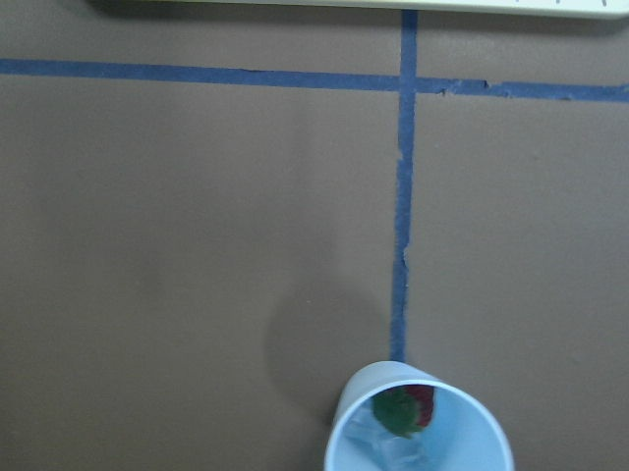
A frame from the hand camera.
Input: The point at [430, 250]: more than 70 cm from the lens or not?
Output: No
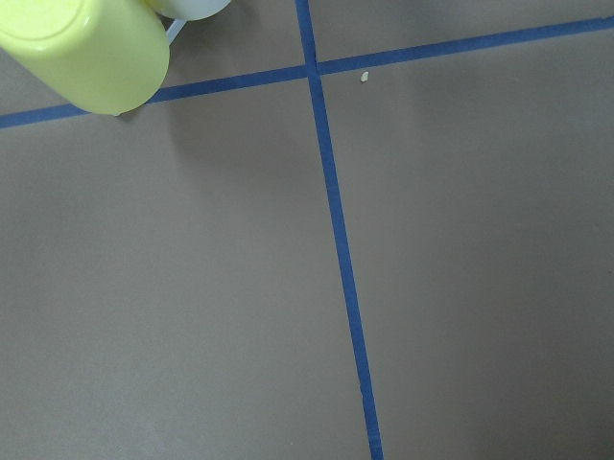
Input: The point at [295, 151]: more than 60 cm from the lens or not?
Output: No
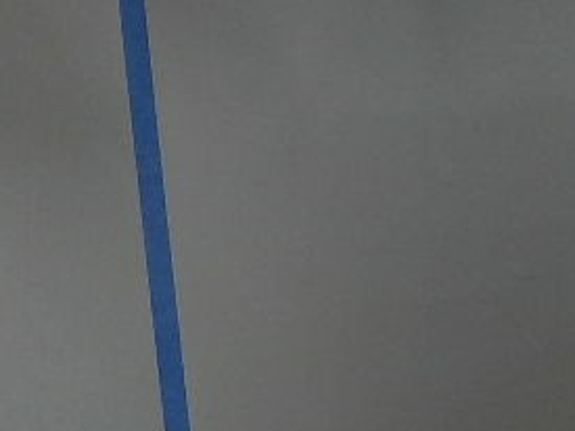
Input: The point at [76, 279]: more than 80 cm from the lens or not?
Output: No
